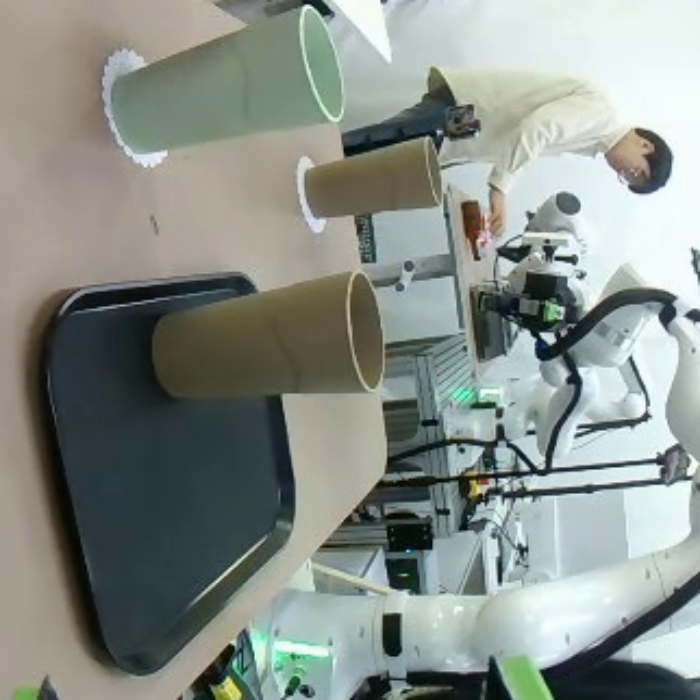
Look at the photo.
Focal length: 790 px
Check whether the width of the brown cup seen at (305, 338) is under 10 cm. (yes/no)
yes
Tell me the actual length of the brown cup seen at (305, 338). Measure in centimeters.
about 16.9 cm
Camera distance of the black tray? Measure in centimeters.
about 59.4 cm
